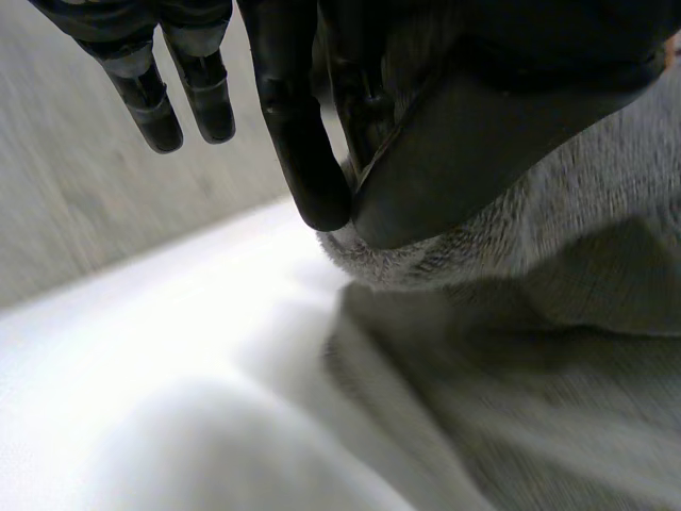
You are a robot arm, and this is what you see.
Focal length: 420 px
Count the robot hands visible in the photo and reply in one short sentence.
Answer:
There is one robot hand visible.
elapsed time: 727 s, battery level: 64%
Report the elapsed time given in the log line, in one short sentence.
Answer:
The elapsed time is 727 s.
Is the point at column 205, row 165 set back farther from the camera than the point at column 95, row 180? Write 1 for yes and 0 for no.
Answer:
1
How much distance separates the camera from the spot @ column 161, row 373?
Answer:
From the viewpoint of this photo, the spot @ column 161, row 373 is 0.323 m away.
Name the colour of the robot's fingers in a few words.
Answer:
Black
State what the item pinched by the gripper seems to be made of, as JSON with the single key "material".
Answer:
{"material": "fabric"}
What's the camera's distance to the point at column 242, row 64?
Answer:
From where the picture was taken, the point at column 242, row 64 is about 0.718 m away.
